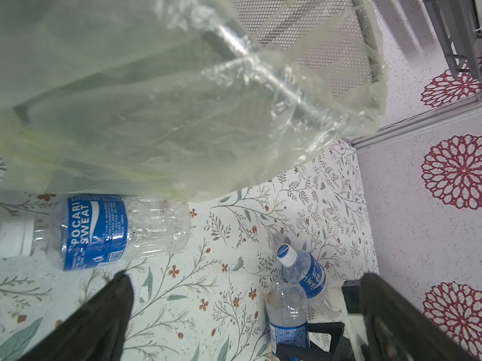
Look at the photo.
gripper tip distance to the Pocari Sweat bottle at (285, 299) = 31.8 centimeters
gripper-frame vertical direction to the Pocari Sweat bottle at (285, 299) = down
